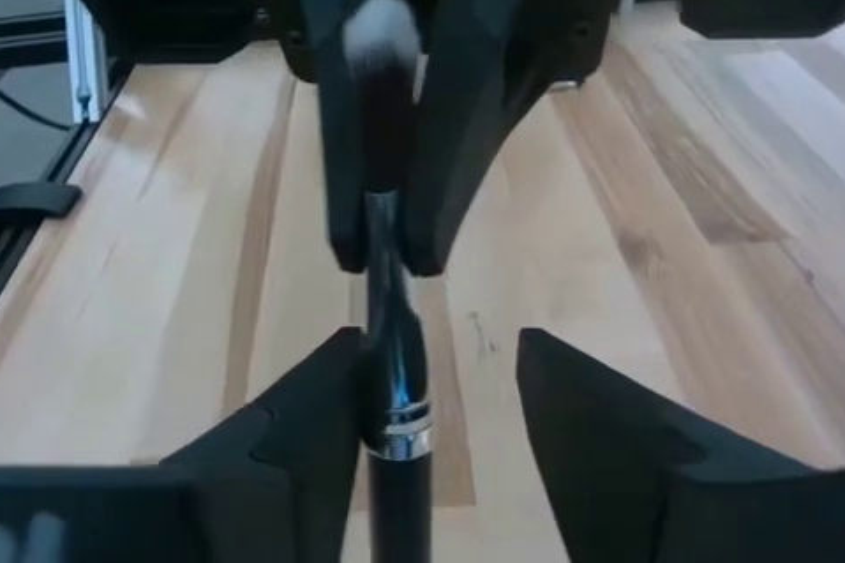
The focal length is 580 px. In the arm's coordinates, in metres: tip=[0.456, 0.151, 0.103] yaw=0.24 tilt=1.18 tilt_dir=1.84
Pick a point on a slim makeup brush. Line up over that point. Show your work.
Slim makeup brush: pixel (378, 34)
Where the gripper would land: (442, 347)
Gap right in the image ≈ -0.008 m
Gap up in the image ≈ 0.014 m
Image right, in the arm's axes = (cos(yaw), sin(yaw)) = (cos(0.24), sin(0.24)) = (0.971, 0.238)
Image up, in the arm's axes = (-sin(yaw), cos(yaw)) = (-0.238, 0.971)
Move = gap right · image right + gap up · image up = -0.008 · (0.971, 0.238) + 0.014 · (-0.238, 0.971) = (-0.011, 0.012) m
New position = tip + move = (0.456, 0.151) + (-0.011, 0.012) = (0.445, 0.163) m
Length of the move = √((-0.011)² + 0.012²) = 0.016 m
Lined up to begin with (within 0.02 m)? 0.016 < 0.02, so yes
